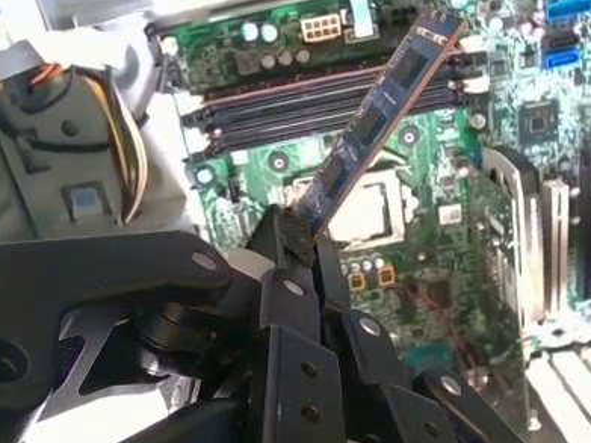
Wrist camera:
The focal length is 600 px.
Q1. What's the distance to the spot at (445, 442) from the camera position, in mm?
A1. It's roughly 88 mm from the lens.

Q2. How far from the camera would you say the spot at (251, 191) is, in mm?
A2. Maybe 354 mm.

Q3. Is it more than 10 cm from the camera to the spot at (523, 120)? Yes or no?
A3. Yes

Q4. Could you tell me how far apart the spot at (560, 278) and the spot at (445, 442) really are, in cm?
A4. It's about 31.2 cm.

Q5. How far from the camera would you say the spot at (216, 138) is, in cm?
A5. The depth is 33.1 cm.

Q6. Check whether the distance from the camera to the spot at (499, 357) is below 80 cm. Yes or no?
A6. Yes

